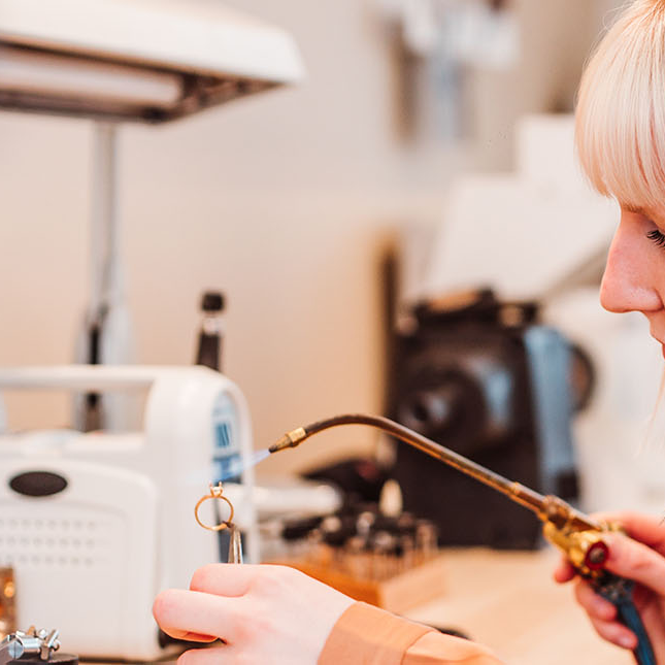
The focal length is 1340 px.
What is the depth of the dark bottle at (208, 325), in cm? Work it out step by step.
Opposite edges: (212, 289), (207, 368)
Physical size ≈ 6.4 cm
Apparent size = √((212 − 207)² + (368 − 289)²) = 79 px
Depth = focal length × physical size ÷ apparent size = 1340 × 6.4 ÷ 79 = 108.6 cm
